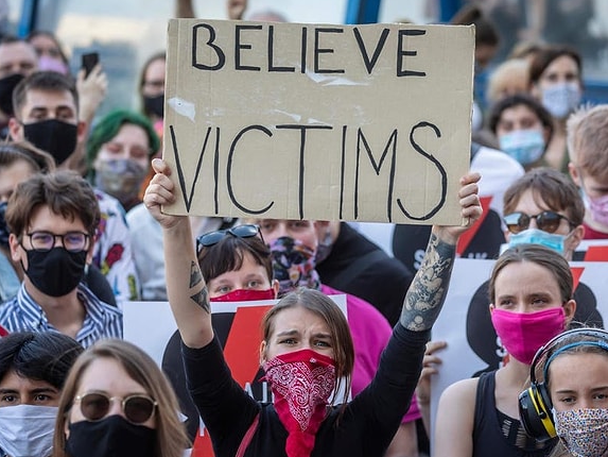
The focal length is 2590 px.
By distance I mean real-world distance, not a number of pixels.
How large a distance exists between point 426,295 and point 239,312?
71.3 inches

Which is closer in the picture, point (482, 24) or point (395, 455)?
point (395, 455)

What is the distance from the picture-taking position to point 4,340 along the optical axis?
863cm

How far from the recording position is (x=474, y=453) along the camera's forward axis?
8.61 metres

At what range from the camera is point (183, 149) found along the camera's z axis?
775cm

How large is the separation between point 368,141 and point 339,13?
47.7ft

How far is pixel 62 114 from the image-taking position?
12.9m

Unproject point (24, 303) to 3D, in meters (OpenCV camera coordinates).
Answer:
(-1.05, 0.28, 9.78)

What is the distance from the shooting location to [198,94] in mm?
7809

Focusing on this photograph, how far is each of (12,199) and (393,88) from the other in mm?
2583

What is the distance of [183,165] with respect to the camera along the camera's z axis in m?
7.73

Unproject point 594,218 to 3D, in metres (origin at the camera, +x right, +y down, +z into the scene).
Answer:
(1.25, -0.04, 11.15)

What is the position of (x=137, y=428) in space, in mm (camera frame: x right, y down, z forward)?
(-459, 551, 7144)

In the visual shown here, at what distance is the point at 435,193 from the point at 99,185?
6.62 m

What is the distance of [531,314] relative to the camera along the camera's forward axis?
880 centimetres

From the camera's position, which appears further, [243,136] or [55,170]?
[55,170]

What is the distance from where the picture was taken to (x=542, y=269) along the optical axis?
29.5 ft

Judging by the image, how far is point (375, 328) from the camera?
993 cm

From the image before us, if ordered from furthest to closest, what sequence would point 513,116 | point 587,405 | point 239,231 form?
point 513,116 → point 239,231 → point 587,405

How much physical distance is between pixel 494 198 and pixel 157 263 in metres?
1.66

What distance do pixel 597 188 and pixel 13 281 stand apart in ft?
8.20

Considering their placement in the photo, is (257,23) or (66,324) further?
(66,324)

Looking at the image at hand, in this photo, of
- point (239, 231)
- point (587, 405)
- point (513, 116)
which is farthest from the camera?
point (513, 116)
